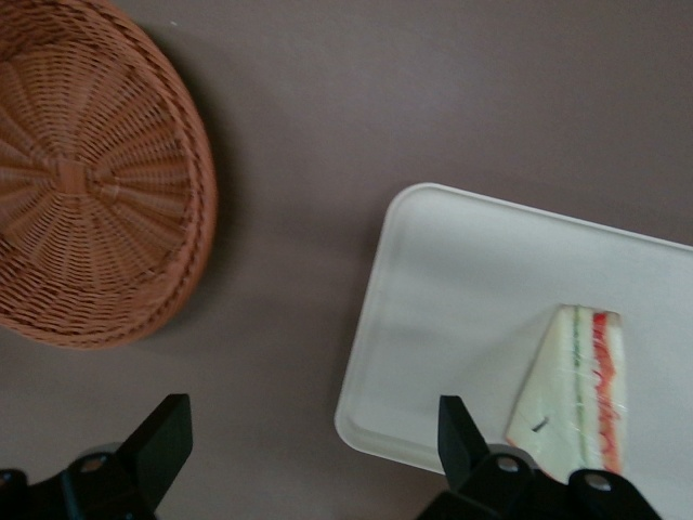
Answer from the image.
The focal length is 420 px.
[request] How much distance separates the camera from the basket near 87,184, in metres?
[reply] approx. 0.368 m
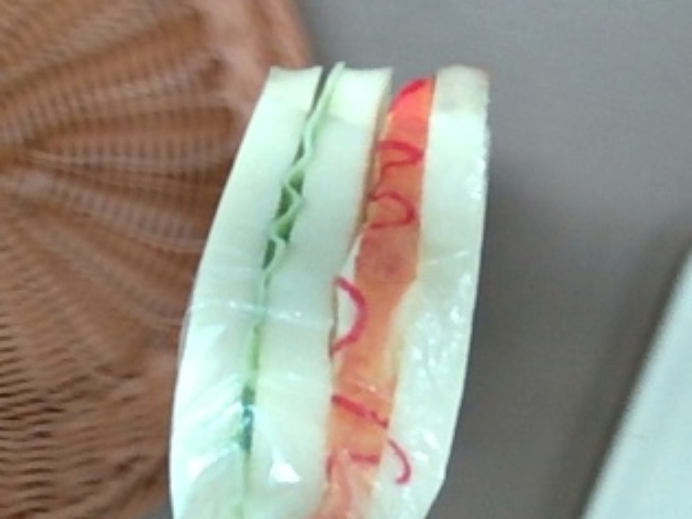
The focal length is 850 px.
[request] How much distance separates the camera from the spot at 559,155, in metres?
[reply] approx. 0.309 m
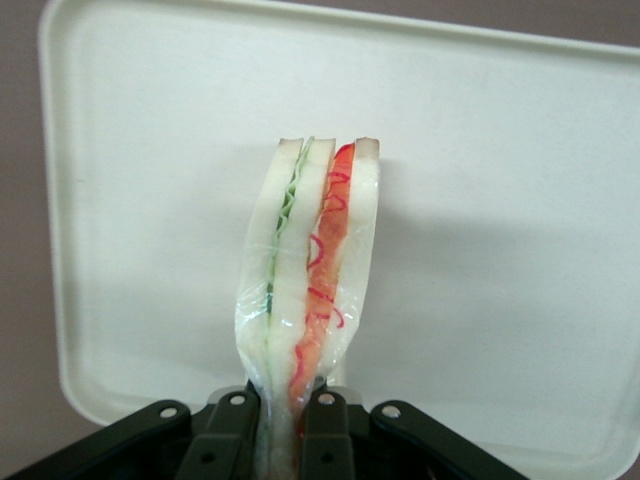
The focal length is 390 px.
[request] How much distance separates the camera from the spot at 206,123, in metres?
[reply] approx. 0.219 m
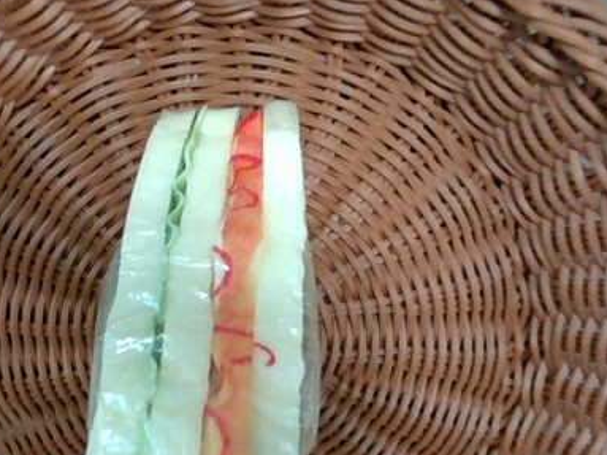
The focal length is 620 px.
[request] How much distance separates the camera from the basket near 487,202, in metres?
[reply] approx. 0.230 m
